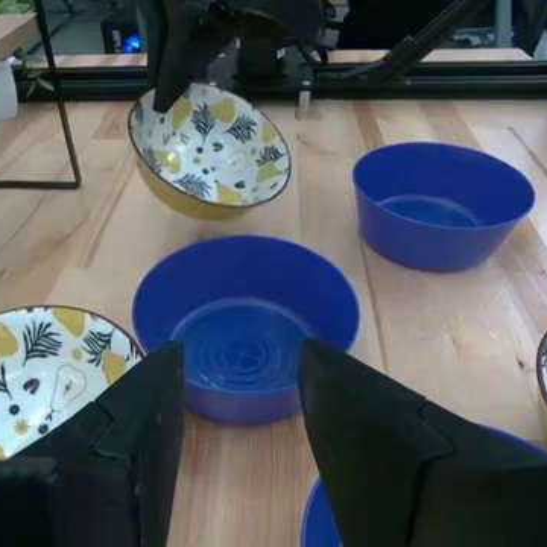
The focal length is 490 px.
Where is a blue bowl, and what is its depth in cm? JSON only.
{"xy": [445, 198], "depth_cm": 39.6}
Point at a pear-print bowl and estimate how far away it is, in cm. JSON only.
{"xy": [0, 382], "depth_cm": 25.8}
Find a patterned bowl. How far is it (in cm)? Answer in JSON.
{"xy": [213, 149], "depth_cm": 38.3}
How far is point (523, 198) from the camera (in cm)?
33.3
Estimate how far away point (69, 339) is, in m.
0.256
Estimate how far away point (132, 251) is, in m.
0.382
